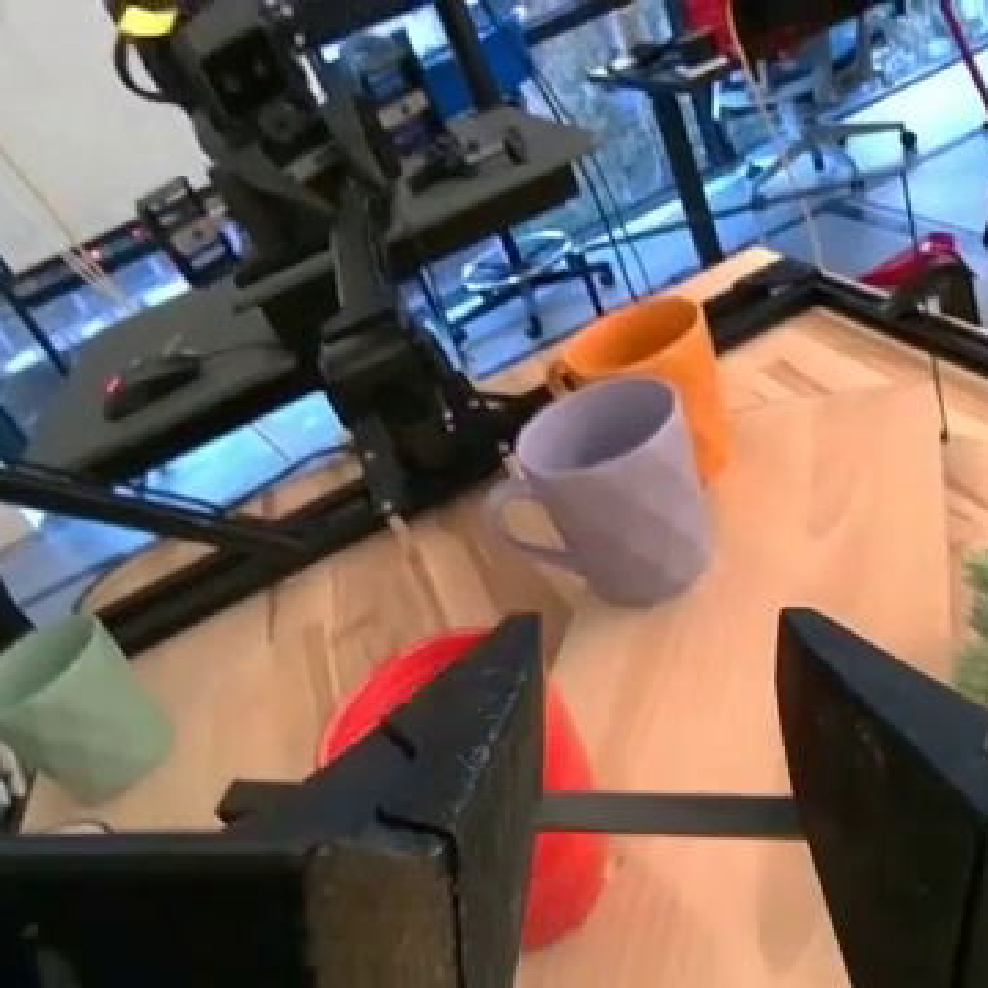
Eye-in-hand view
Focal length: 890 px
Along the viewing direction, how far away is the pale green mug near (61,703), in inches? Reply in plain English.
The camera is separated from the pale green mug near (61,703) by 21.1 in.
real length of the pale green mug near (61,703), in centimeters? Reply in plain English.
Tip to tip, the pale green mug near (61,703) measures about 12.0 cm.
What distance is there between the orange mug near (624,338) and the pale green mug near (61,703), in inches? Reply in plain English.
The vector from the orange mug near (624,338) to the pale green mug near (61,703) has a length of 16.2 in.
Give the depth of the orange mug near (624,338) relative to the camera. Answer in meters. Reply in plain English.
The distance from the camera to the orange mug near (624,338) is 0.566 m.
